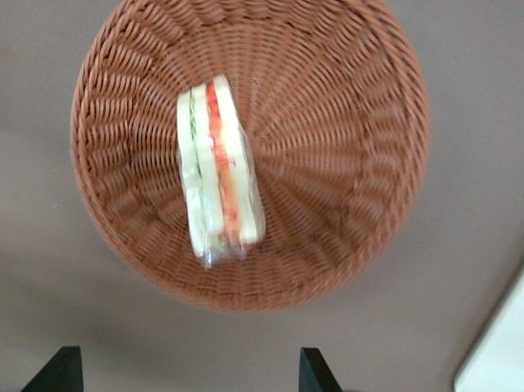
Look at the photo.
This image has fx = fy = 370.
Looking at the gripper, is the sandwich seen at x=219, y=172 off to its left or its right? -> right
